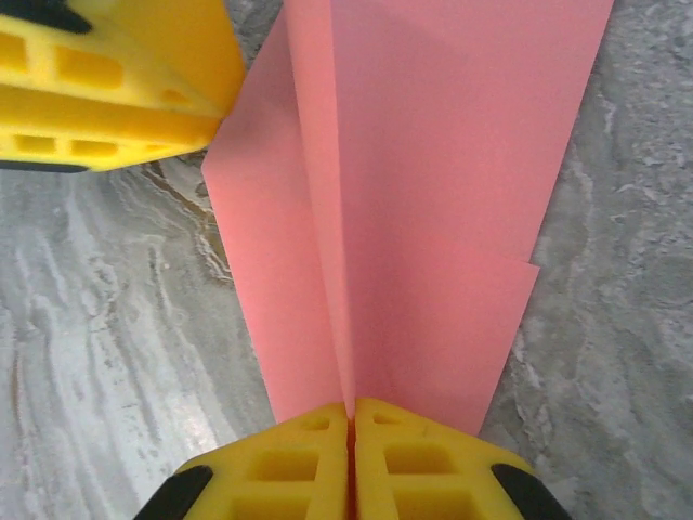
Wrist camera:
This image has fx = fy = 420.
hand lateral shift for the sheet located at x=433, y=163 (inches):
right by 0.8
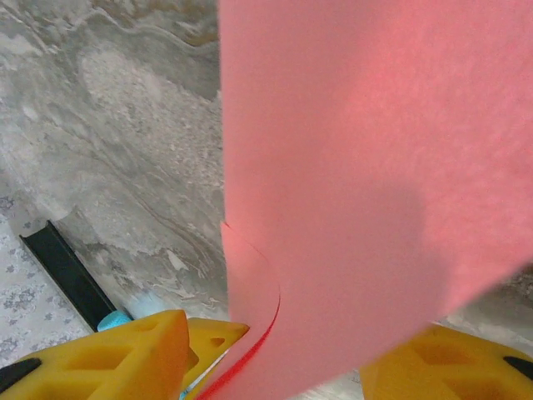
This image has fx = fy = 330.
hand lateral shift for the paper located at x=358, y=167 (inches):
right by 0.9
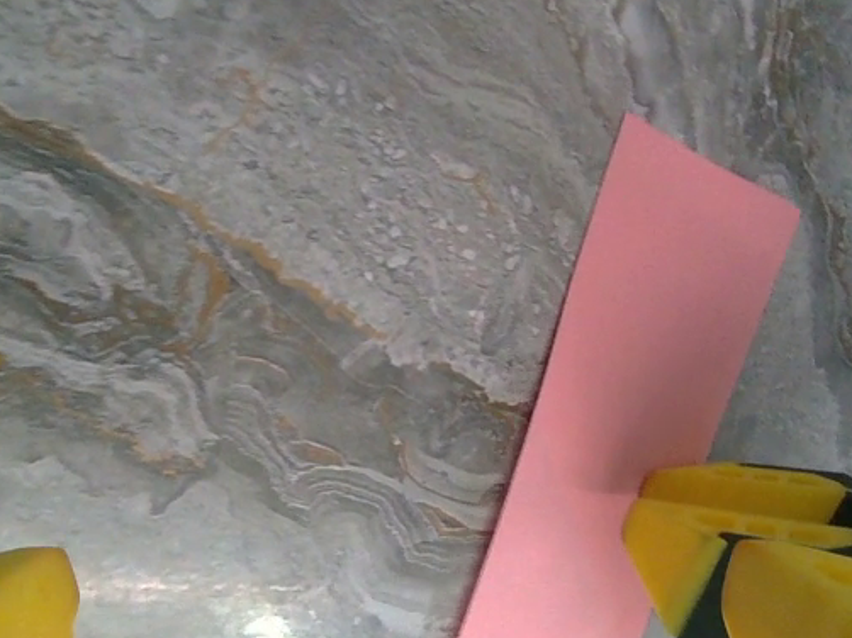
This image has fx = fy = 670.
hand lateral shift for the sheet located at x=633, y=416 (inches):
right by 3.3
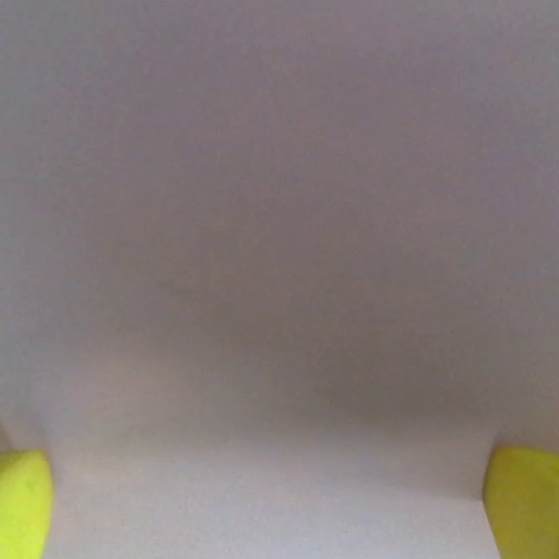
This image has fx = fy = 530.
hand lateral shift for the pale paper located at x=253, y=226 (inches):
left by 0.1
